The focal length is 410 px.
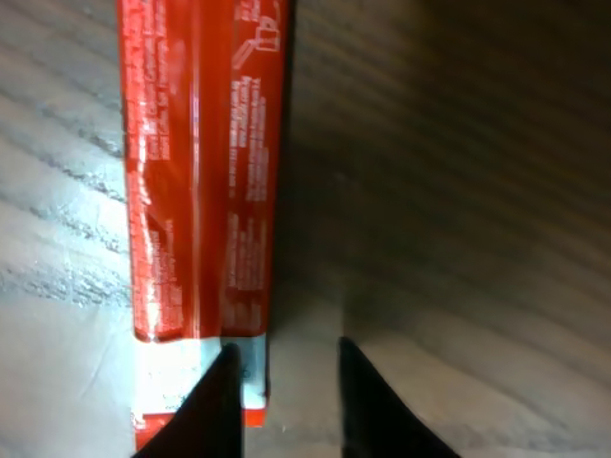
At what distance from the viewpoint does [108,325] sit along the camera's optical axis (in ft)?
0.321

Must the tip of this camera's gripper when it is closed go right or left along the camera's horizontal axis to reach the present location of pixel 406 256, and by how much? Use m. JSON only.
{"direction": "right", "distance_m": 0.030}

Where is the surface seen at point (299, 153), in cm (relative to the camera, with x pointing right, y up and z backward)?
(-0.1, 1.6, -8.7)

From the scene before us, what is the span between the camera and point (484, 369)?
111 mm

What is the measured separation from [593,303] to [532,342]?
0.056ft

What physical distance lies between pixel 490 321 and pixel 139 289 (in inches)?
3.34

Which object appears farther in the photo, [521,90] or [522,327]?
[522,327]

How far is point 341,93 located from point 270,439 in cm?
9.3

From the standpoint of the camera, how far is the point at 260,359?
3.86 inches

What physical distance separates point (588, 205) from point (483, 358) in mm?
45

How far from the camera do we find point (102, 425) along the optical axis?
109mm

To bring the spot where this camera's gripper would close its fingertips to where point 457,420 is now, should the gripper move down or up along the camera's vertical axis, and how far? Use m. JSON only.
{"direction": "down", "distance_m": 0.019}

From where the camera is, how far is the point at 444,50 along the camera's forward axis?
82 millimetres

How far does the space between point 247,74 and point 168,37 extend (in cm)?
1.6

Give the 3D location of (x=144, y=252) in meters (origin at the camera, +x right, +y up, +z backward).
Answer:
(-0.034, -0.005, -0.086)

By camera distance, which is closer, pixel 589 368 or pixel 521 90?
pixel 521 90

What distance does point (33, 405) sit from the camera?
0.105 m

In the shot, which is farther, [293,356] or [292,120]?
[293,356]

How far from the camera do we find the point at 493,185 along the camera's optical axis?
3.65 inches

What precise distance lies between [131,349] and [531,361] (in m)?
0.103

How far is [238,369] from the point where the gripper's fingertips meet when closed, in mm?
14

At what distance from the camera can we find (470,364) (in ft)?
0.361

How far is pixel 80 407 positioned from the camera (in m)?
0.106

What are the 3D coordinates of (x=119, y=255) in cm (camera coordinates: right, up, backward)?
(-4.3, -0.6, -9.2)

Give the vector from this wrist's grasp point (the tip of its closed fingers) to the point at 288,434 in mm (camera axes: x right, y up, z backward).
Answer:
(2, -23, -20)
